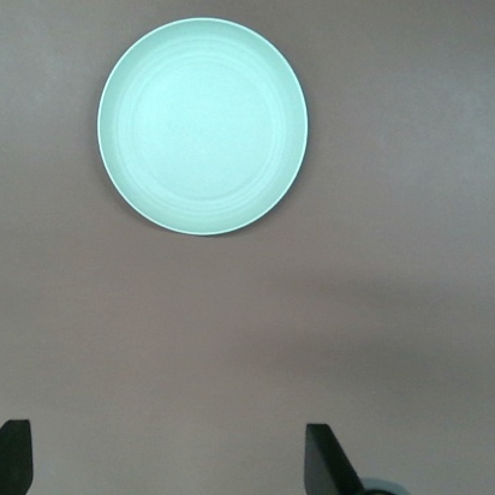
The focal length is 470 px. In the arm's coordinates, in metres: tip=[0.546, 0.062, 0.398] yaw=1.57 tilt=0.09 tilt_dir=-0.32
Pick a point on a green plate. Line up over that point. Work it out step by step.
Green plate: at (204, 111)
Spot straight below the gripper: (201, 244)
Error right in the picture ~ 0.006 m
Error up in the picture ~ 0.151 m
Picture right, in the arm's axes = (cos(yaw), sin(yaw)) = (cos(1.57), sin(1.57)) = (0.001, 1.000)
Picture up, in the arm's axes = (-sin(yaw), cos(yaw)) = (-1.000, 0.001)
Move = error right * picture right + error up * picture up = 0.006 * (0.001, 1.000) + 0.151 * (-1.000, 0.001) = (-0.151, 0.006) m
Goal = tip + move = (0.546, 0.062) + (-0.151, 0.006) = (0.395, 0.068) m
Length of the move = sqrt((-0.151)**2 + 0.006**2) = 0.151 m
Lined up before the move (within 0.02 m)? 0.151 >= 0.02, so no
